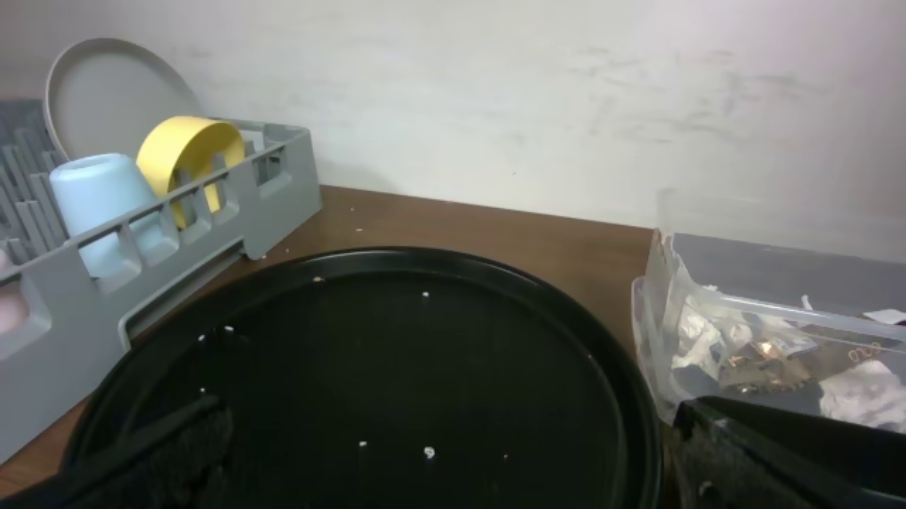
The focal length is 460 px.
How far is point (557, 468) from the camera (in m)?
0.275
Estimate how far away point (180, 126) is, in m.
0.436
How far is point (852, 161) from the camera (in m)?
0.495
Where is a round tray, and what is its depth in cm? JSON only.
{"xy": [429, 388], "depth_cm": 32.9}
